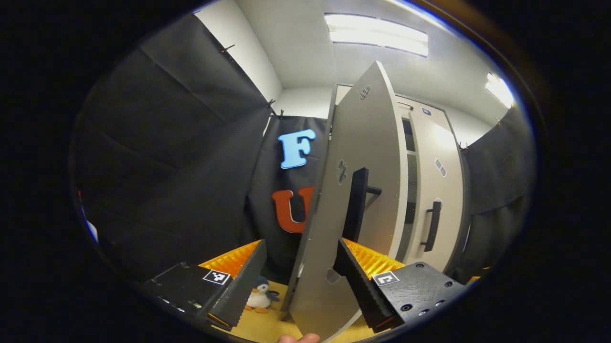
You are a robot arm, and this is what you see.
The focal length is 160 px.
[request] How far away from the viewer does pixel (419,218) sit (inches)?
[reply] 11
[request] Is pixel (334,95) less than 30 inches away from where the picture was taken?
[reply] Yes
[request] Give me the range from the camera to pixel (243,120). (Unit: inches)
[reply] 34
[request] Is pixel (342,65) in excess of 31 inches from the lens?
[reply] Yes
[request] Between pixel (263,165) and pixel (285,72), which is further from where the shot was taken?
[reply] pixel (285,72)
[request] What's the distance to pixel (292,289) from the camera position (inches)?
[reply] 13
[request] What distance separates pixel (292,289) from pixel (334,95) (inches)?
[reply] 30
[request] Estimate, in the real 3D scene, the distance from pixel (285,72) to pixel (263,165). (Unit: inches)
[reply] 62
